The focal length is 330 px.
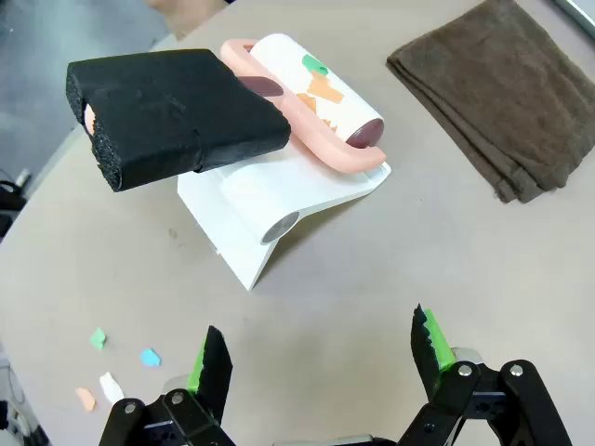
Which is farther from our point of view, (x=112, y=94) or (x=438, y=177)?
(x=438, y=177)

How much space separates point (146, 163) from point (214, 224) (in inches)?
4.93

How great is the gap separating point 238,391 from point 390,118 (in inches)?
9.58

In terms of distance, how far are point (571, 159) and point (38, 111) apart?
1.061 m

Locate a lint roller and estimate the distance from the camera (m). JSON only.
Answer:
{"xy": [310, 93], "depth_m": 0.188}

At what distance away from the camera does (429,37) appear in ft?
0.789

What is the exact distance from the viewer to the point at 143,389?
0.249 metres

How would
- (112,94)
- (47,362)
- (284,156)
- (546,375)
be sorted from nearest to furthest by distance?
(112,94)
(284,156)
(546,375)
(47,362)

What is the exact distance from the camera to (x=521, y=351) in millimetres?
212

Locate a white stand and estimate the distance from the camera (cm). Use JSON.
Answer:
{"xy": [266, 209], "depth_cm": 15.2}

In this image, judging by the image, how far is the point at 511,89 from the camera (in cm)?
22.7

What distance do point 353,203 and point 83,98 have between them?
0.611 feet

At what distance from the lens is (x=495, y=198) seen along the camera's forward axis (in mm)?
227

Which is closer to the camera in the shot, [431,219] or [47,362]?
[431,219]

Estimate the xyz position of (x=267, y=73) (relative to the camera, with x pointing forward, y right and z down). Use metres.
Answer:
(0.187, -0.023, -0.102)

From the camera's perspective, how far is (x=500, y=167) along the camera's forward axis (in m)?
0.221

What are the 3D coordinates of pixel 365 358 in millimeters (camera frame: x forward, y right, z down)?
(229, 44, 85)

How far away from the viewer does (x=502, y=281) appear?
0.220 meters

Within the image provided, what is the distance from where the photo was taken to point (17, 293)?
0.283 meters
